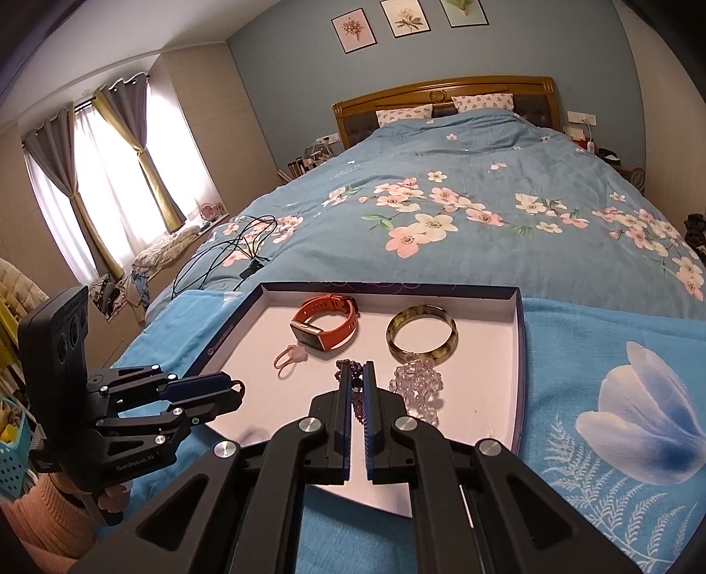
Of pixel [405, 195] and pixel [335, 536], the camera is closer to pixel [335, 536].
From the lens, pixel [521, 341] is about 170 millimeters away.
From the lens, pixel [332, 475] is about 66 millimeters away.
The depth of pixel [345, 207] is 635 millimeters.
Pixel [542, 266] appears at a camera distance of 348 millimeters.
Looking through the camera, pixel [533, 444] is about 134 millimeters away.
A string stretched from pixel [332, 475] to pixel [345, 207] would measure 639 millimeters.
